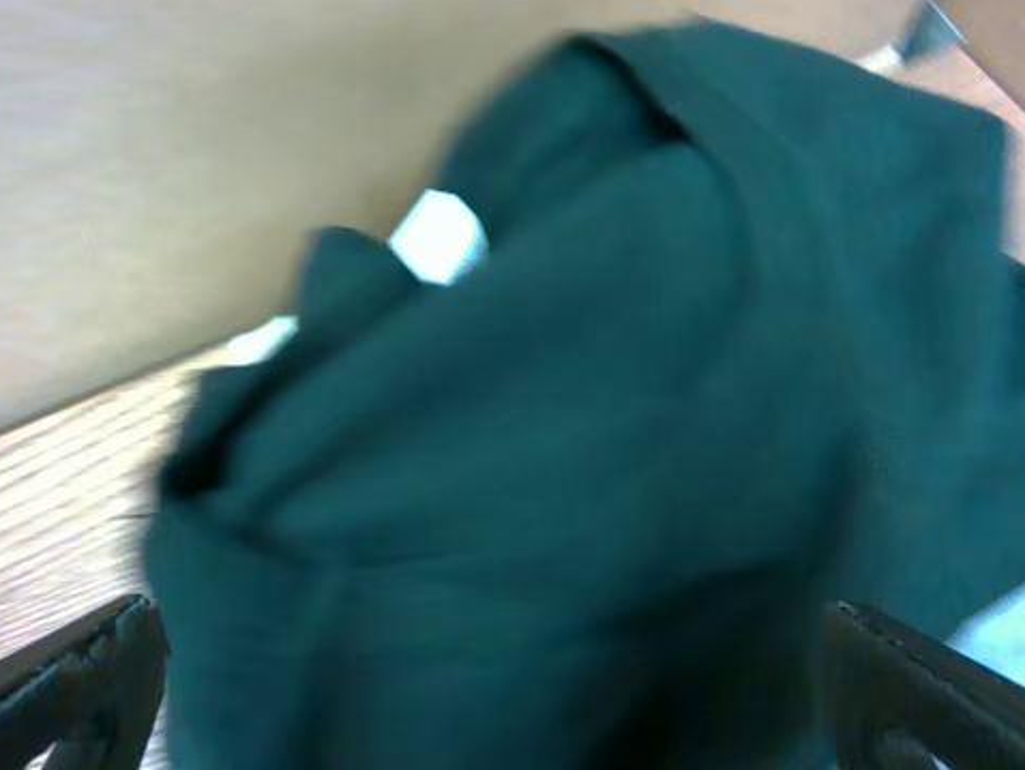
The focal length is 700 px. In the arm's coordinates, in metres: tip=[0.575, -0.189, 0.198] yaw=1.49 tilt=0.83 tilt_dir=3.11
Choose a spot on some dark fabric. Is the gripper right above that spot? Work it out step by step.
Dark fabric: pixel (747, 406)
Spot straight below the gripper: (517, 660)
Gap right in the image: about 0.065 m
Gap up in the image: about 0.061 m
Image right, in the arm's axes = (cos(yaw), sin(yaw)) = (cos(1.49), sin(1.49)) = (0.081, 0.997)
Image up, in the arm's axes = (-sin(yaw), cos(yaw)) = (-0.997, 0.081)
Move = gap right * image right + gap up * image up = 0.065 * (0.081, 0.997) + 0.061 * (-0.997, 0.081) = (-0.056, 0.070) m
New position = tip + move = (0.575, -0.189) + (-0.056, 0.070) = (0.519, -0.119) m
Length of the move = sqrt((-0.056)^2 + 0.070^2) = 0.090 m
Lined up (within 0.02 m)? 0.090 >= 0.02, so no
